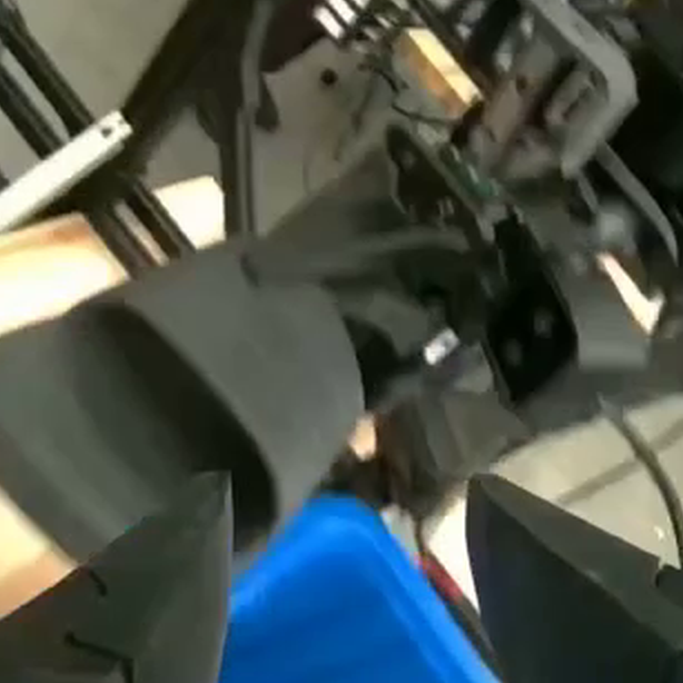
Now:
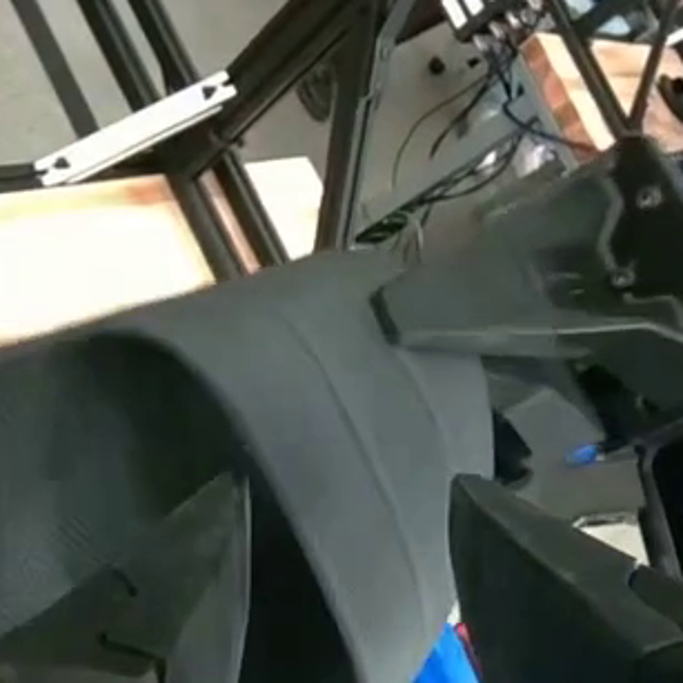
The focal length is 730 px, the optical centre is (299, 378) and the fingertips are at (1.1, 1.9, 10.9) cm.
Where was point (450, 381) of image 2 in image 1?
[301, 301]
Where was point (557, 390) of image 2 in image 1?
[390, 295]
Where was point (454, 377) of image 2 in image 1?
[303, 298]
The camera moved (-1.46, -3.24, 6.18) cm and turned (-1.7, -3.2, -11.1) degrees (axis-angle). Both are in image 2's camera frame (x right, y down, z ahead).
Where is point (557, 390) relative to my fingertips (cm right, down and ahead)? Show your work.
In image 1: (390, 295)
Lens distortion: small
Corrected for the turn = (390, 295) rotated by (1.7, 3.2, 11.1) degrees = (449, 296)
Shift in x = 449 - 557 = -108 px
Pixels from centre = 449 - 299 = 150 px
Depth = (focal length * move right - pixels from centre * move ahead) / shift = (730 * (-1.46) - 150 * 6.18) / (-108) = (-1065.8 - 927) / (-108) = -1992.8 / (-108) = 18.5 cm
Right of the camera = (x - centre x) * depth / focal length = (557 - 299) * 18.5 / 730 = 6.5 cm
Down from the camera = (y - centre y) * depth / focal length = (390 - 378) * 18.5 / 730 = 0.3 cm
Offset = (right, down, depth) - fingertips = (6.5, 0.3, 18.5) - (1.1, 1.9, 10.9) = (5.4, -1.6, 7.6) cm
Between the fingers? no
